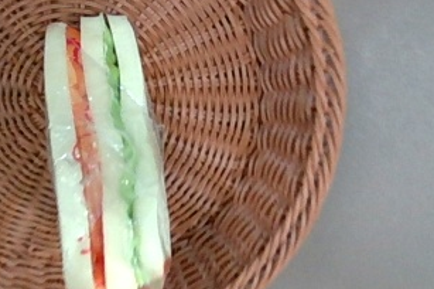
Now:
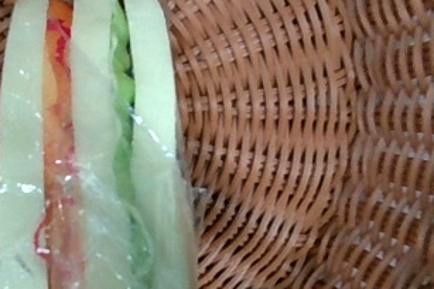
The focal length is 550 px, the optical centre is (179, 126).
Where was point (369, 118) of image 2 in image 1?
[266, 81]
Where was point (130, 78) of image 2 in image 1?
[116, 67]
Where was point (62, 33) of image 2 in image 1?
[76, 45]
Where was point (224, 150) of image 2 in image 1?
[179, 109]
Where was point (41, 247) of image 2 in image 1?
[77, 155]
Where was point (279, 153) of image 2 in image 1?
[214, 108]
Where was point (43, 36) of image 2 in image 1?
[65, 48]
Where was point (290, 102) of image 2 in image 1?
[216, 76]
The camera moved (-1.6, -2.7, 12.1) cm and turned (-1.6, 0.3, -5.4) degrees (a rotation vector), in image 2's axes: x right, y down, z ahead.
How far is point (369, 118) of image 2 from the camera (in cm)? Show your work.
Same point in image 1: (266, 81)
Lens distortion: small
With the camera's turn undone = (266, 81) rotated by (1.6, -0.3, 5.4) degrees = (268, 74)
Disparity in x = 268 - 369 = -101 px
Pixels from centre = 268 - 179 = 89 px
Depth = (focal length * move right - pixels from centre * move ahead) / disparity = (550 * (-1.6) - 89 * 12.1) / (-101) = (-880 - 1076.9) / (-101) = -1956.9 / (-101) = 19.4 cm
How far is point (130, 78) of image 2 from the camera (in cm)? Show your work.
Same point in image 1: (116, 67)
Lens distortion: small
With the camera's turn undone = (116, 67) rotated by (1.6, -0.3, 5.4) degrees = (119, 46)
Disparity in y = 46 - 78 = -32 px
Pixels from centre = 46 - 126 = -80 px
Depth = (focal length * move down - pixels from centre * move ahead) / disparity = (550 * (-2.7) - (-80) * 12.1) / (-32) = (-1485 - (-968)) / (-32) = -517 / (-32) = 16.2 cm
